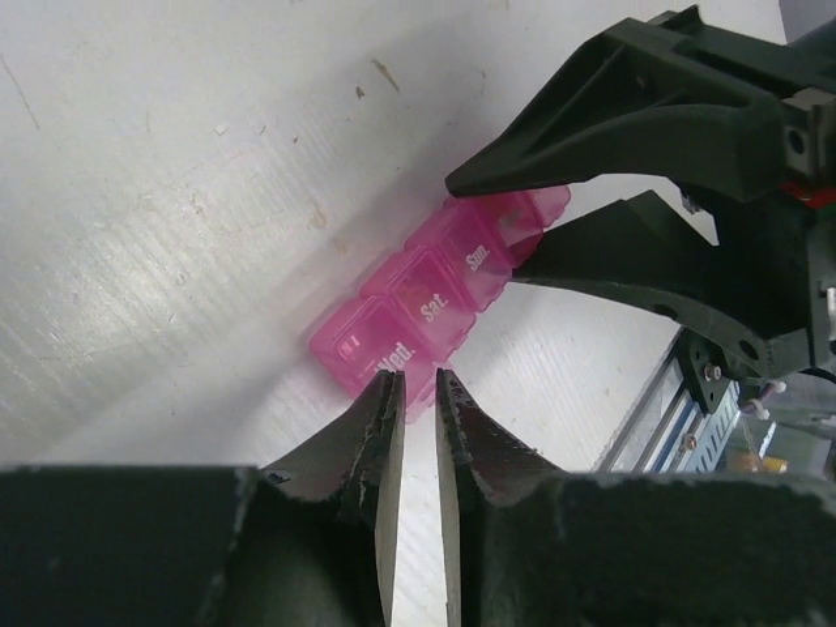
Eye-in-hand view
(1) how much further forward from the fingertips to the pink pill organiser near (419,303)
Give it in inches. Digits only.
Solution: 1.6
